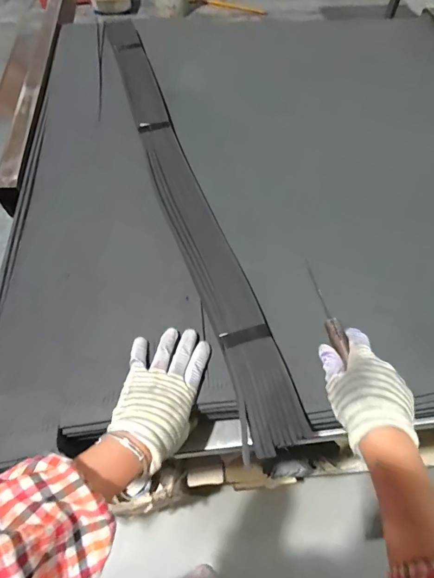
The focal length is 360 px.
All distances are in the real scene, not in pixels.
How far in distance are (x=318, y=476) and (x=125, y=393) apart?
0.887 meters

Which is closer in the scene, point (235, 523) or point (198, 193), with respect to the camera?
point (198, 193)

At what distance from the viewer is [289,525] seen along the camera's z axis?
104.7cm

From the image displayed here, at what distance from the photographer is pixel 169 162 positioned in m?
0.608

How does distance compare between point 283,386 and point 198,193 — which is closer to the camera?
point 283,386

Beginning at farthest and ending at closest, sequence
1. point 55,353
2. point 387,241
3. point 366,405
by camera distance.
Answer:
point 387,241, point 55,353, point 366,405

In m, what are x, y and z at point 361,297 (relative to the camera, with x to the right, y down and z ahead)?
(0.307, 0.018, 0.765)

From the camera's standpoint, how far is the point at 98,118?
69.7 centimetres

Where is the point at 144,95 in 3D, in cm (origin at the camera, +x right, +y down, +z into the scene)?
(-14.3, -38.2, 70.9)

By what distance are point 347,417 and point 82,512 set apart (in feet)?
0.812

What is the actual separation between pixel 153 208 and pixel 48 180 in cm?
19.9

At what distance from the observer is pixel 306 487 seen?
1.070 m

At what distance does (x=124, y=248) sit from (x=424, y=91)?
2.226ft

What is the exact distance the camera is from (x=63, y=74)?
75.5 centimetres

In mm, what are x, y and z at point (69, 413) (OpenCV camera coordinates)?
(-182, 153, 443)

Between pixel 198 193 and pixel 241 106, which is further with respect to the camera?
pixel 241 106

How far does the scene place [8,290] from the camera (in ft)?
1.609

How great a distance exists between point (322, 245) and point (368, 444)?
54.8 cm

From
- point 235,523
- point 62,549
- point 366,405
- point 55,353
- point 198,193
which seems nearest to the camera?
point 62,549

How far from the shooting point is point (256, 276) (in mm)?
824

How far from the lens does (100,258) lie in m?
0.529

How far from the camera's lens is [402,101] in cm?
73.8

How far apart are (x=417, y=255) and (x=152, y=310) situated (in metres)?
0.543
